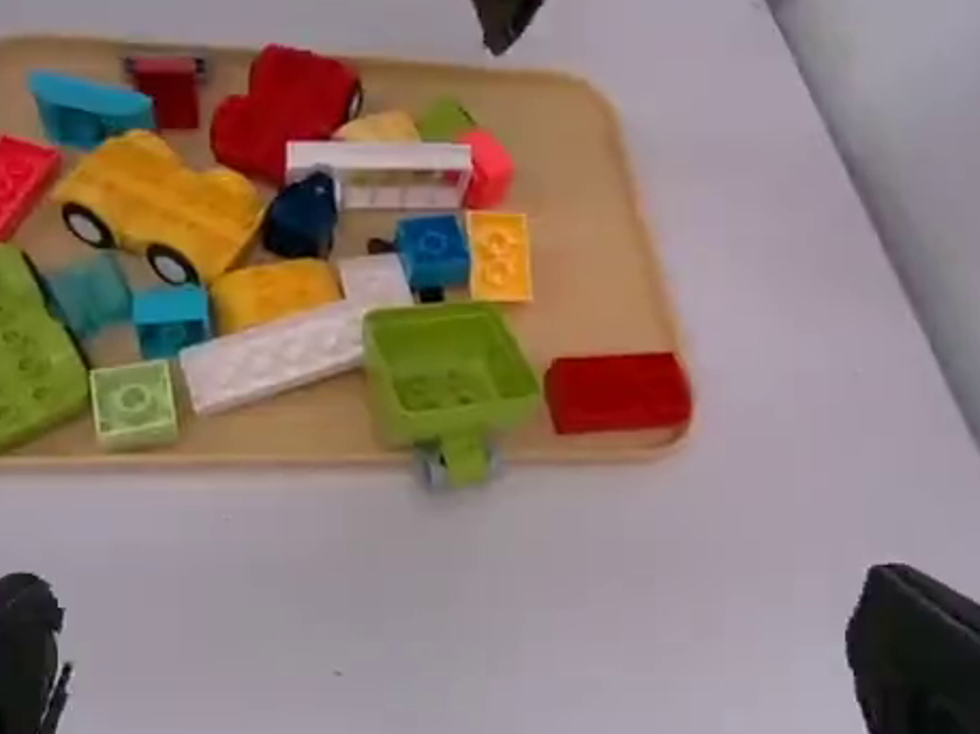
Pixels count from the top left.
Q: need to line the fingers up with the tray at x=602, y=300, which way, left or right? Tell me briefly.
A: My answer: right.
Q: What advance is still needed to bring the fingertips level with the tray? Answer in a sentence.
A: That'd be 345mm.
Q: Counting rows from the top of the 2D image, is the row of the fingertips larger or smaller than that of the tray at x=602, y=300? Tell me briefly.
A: The row number is larger for the fingertips.
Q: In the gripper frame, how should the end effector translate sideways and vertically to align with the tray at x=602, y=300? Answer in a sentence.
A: Move the gripper 78mm to the right and 123mm down.
